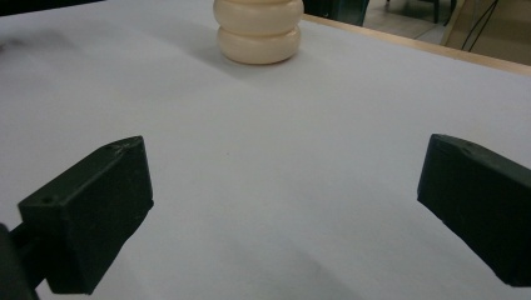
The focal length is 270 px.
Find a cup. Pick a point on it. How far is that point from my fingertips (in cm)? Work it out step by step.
Where the fingertips would meet: at (286, 165), depth ≈ 11.2 cm
Cup: at (259, 30), depth ≈ 28.7 cm
Forward = object depth - fingertip depth = 28.7 - 11.2 = 17.5 cm
Right of the fingertips ≈ -1.4 cm
Down from the fingertips ≈ -13.3 cm
Distance = sqrt(forward^2 + right^2 + down^2) = sqrt(17.5^2 + (-1.4)^2 + (-13.3)^2) = 22.0 cm
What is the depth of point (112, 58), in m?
0.334
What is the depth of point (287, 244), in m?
0.146
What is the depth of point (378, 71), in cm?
30.5
